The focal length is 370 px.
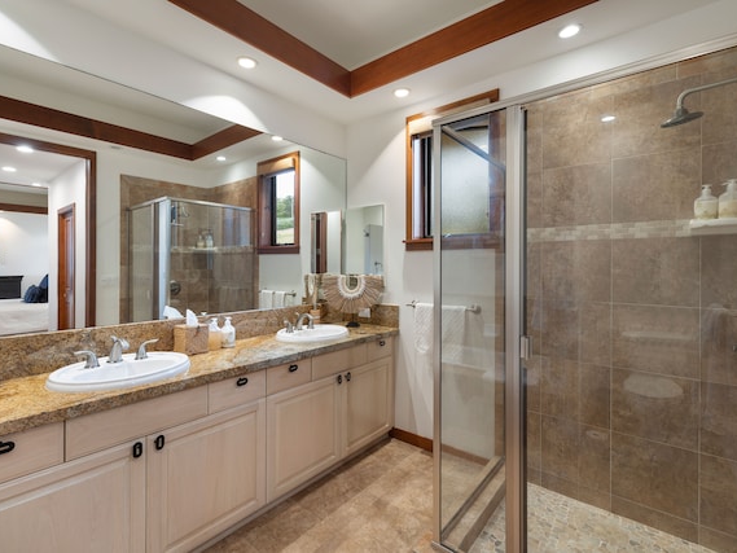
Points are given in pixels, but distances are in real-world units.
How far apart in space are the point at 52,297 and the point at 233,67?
1544mm

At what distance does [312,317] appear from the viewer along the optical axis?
2641 millimetres

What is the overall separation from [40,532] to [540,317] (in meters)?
2.23

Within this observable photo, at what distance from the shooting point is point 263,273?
251 centimetres

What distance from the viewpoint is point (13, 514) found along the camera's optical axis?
3.67 ft

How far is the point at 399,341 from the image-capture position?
111 inches

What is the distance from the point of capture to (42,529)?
1.17m

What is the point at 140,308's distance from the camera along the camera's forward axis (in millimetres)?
1868

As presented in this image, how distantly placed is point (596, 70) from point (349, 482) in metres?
2.72

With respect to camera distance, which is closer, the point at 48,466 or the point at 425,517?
the point at 48,466

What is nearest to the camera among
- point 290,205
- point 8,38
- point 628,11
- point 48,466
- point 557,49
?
point 48,466

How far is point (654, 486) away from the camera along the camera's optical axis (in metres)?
1.81

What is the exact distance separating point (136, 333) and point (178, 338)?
19 centimetres

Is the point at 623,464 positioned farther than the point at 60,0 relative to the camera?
Yes

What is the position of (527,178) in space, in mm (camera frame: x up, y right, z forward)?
(428, 692, 1607)

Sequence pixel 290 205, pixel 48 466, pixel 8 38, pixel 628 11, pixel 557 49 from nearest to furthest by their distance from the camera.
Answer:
pixel 48 466, pixel 8 38, pixel 628 11, pixel 557 49, pixel 290 205

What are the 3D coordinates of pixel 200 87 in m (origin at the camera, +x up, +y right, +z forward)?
(1.07, -0.96, 2.05)

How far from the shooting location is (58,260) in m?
1.66

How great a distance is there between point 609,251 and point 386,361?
5.15ft

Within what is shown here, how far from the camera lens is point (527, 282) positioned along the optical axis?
5.33ft

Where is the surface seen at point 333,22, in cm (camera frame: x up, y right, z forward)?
(149, -21, 214)

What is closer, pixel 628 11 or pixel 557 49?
pixel 628 11

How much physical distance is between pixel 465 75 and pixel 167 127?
179 cm
